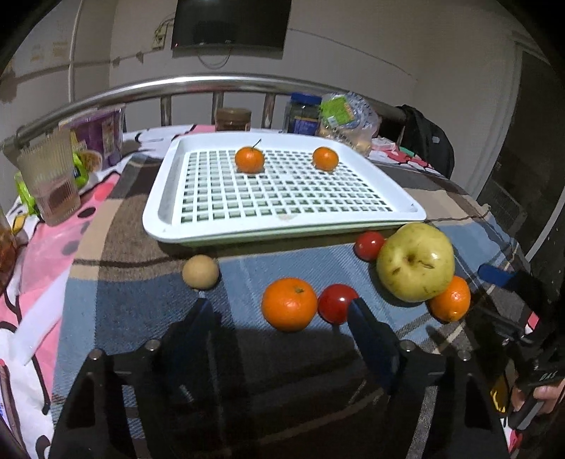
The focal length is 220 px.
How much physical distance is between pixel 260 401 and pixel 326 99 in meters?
0.53

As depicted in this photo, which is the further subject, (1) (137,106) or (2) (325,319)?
(1) (137,106)

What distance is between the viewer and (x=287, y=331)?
135mm

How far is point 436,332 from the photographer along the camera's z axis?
150mm

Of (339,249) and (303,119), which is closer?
(339,249)

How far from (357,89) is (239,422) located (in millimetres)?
2057

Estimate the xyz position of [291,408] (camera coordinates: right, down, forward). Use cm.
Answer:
(0.8, 9.9, 10.3)

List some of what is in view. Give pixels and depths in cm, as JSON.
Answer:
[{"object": "large green apple", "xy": [416, 262], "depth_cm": 14.1}, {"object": "white grid tray", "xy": [282, 225], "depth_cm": 16.6}, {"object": "black backpack", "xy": [429, 141], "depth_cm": 64.2}, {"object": "snack bag", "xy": [347, 118], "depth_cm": 40.9}, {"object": "metal rail", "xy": [219, 83], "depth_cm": 42.8}, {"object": "orange", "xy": [288, 304], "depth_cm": 12.9}]

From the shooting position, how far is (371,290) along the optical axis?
7.04 inches

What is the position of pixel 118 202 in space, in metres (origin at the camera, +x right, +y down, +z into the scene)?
(-0.187, -0.048, 0.200)

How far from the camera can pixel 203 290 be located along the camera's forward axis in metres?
0.15

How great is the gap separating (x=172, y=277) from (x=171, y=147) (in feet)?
0.69

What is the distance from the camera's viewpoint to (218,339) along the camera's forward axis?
129 millimetres

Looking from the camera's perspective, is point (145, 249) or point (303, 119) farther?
point (303, 119)

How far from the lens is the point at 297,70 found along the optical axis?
4.050 ft

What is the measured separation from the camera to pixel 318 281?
7.03 inches

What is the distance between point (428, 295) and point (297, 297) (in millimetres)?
109

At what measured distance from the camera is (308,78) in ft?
4.24
